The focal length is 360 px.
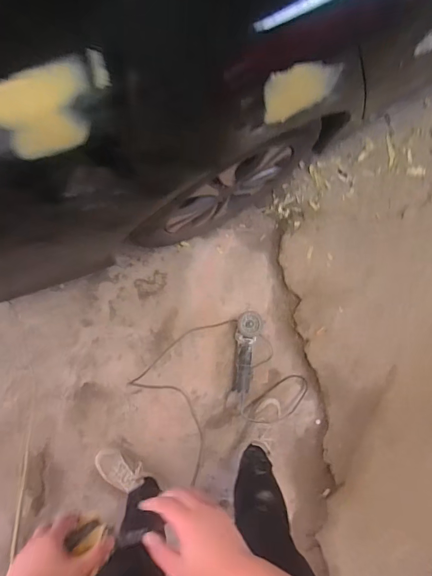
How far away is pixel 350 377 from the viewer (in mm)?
1424

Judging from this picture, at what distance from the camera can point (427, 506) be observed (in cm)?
138.5

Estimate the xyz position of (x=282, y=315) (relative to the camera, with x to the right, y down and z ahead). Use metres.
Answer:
(0.262, 0.111, 1.433)

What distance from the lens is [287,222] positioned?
146.5 cm

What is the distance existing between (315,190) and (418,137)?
1.733 feet

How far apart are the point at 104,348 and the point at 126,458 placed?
0.388 meters

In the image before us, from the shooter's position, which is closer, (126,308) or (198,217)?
(198,217)

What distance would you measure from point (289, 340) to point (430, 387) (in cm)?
60.0

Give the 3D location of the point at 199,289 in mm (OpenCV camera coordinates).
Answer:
(-62, 7, 1388)

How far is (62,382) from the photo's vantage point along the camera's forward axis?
1297 millimetres

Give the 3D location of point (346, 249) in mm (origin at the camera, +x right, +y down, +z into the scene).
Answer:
(532, -155, 1472)

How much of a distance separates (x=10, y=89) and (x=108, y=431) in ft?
3.798

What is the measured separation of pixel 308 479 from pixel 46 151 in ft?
4.601

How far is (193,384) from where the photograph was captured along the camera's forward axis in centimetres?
138.1

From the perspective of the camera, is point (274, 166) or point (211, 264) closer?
point (274, 166)

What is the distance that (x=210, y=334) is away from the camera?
1.383 meters

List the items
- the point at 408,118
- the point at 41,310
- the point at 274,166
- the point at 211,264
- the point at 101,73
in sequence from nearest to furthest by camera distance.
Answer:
the point at 101,73 < the point at 274,166 < the point at 41,310 < the point at 211,264 < the point at 408,118

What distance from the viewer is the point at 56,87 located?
0.440 meters

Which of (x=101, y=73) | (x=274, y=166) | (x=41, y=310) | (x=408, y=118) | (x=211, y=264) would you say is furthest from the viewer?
(x=408, y=118)

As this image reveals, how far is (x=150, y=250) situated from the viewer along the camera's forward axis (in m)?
1.383

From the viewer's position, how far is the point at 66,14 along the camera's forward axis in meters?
0.468

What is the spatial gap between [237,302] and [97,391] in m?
0.608

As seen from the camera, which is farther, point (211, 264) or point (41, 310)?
point (211, 264)
